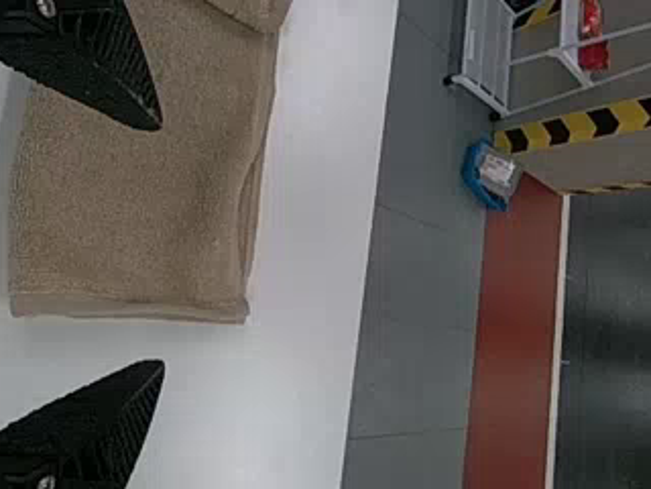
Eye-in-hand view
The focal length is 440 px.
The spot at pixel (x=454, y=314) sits 74.3in from the camera.
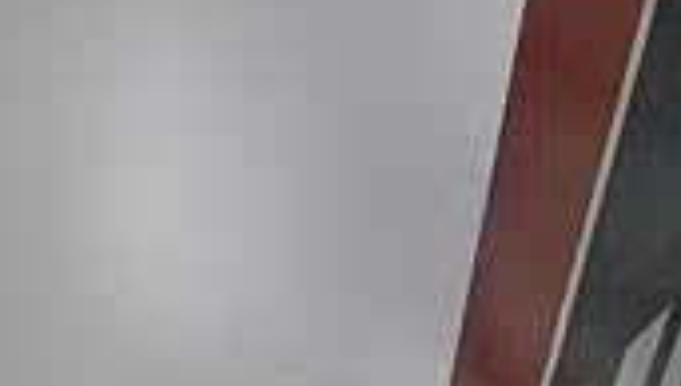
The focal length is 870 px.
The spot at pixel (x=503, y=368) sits 126.2in from the camera.
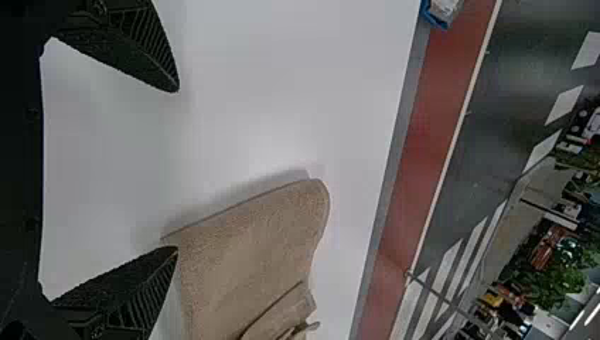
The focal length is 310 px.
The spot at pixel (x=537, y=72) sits 144.3in from the camera.
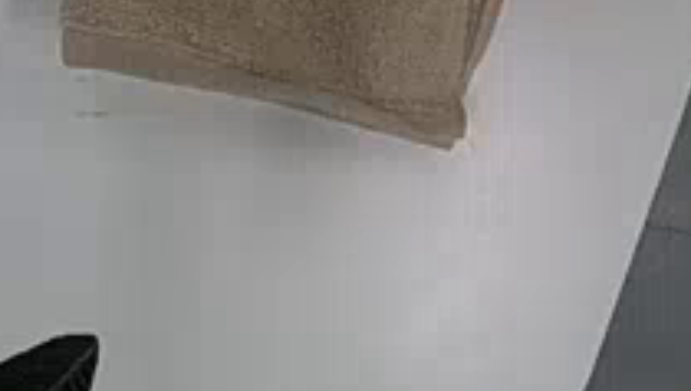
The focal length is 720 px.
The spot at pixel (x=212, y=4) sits 10.0in from the camera.
